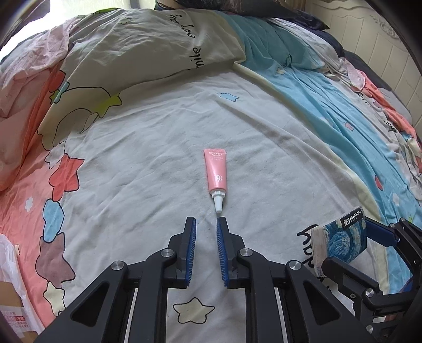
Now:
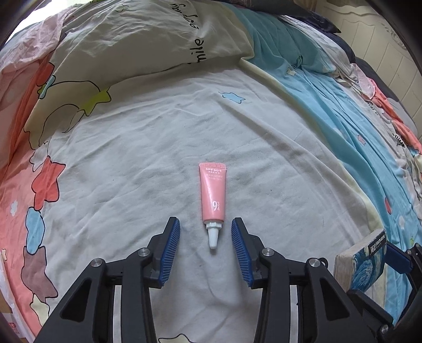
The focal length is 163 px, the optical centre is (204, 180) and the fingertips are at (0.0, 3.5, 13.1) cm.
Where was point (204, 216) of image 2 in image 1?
[210, 187]
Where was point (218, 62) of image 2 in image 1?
[214, 67]
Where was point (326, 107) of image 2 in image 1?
[313, 100]
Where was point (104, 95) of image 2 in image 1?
[116, 99]
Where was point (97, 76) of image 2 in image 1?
[107, 83]
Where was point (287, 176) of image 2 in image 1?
[277, 157]
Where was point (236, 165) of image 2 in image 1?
[234, 150]
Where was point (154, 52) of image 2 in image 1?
[158, 61]
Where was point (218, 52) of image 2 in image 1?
[214, 58]
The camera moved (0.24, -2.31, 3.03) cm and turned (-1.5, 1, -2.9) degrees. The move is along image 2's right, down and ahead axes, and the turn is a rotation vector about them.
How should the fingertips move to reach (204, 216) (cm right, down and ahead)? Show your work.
Match in image 1: (210, 187)
Lens distortion: small
Corrected for the turn = (210, 187) rotated by (1.5, -1, 2.9) degrees = (207, 183)
Disparity in y = 183 − 216 = -33 px
Pixels from centre = 183 − 180 = 3 px
Depth = (focal length × move down − pixels from centre × move ahead) / disparity = (163 × (-2.31) − 3 × 3.03) / (-33) = (-376.53 − 9.09) / (-33) = -385.62 / (-33) = 11.7 cm
Right of the camera = (x − centre x) × depth / focal length = (204 − 204) × 11.7 / 163 = 0.0 cm
Down from the camera = (y − centre y) × depth / focal length = (216 − 180) × 11.7 / 163 = 2.6 cm
From the fingertips = (right, down, depth) − fingertips = (0.0, 2.6, 11.7) − (0.0, 3.5, 13.1) = (0.0, -0.9, -1.4) cm
Between the fingers? maybe
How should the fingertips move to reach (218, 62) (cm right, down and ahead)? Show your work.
Match in image 1: (214, 67)
Lens distortion: too large to triangulate
Estimated depth ≈ 22.4 cm
Right of the camera ≈ 2.3 cm
Down from the camera ≈ -20.3 cm
From the fingertips = (right, down, depth) − fingertips = (2.3, -20.3, 22.4) − (0.0, 3.5, 13.1) = (2.3, -23.8, 9.3) cm
Between the fingers? no
